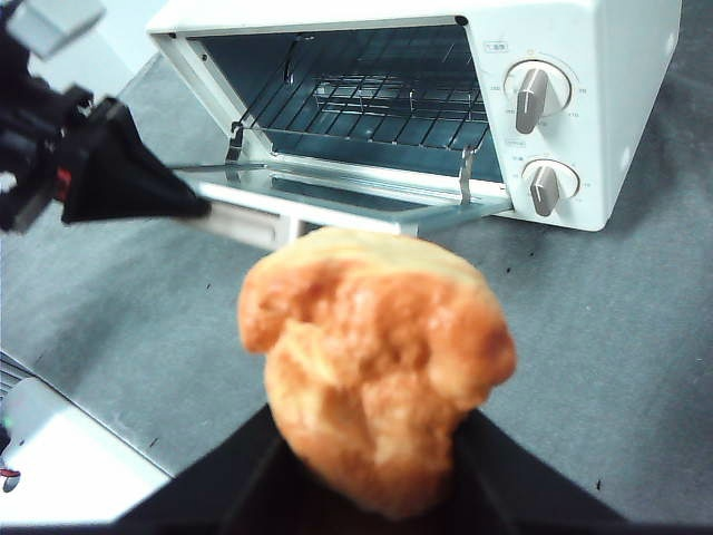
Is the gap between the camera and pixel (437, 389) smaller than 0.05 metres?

no

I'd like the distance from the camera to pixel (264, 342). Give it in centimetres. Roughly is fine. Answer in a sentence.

From the viewpoint of this photo, pixel (264, 342) is 8 centimetres away.

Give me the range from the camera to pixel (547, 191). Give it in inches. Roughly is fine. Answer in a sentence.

The camera is separated from pixel (547, 191) by 13 inches.

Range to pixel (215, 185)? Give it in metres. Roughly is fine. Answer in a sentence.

The distance from the camera to pixel (215, 185) is 0.34 metres.

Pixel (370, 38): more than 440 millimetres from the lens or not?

yes

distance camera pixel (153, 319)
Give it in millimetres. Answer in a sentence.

Pixel (153, 319) has a depth from the camera of 525 millimetres.

